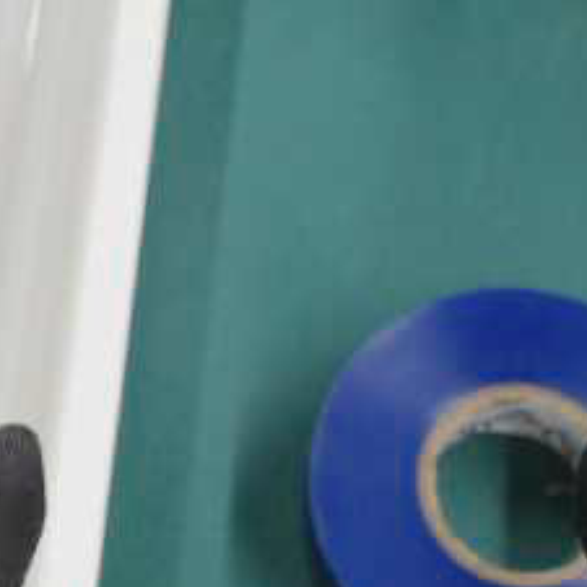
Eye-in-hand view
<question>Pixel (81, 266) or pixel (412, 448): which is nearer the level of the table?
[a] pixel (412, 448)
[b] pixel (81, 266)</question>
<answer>[a]</answer>
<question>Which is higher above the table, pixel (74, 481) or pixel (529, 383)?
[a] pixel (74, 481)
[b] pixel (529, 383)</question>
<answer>[a]</answer>
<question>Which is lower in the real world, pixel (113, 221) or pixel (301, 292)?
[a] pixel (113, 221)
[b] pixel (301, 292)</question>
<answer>[b]</answer>
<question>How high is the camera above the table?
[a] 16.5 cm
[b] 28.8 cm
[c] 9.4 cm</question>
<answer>[b]</answer>
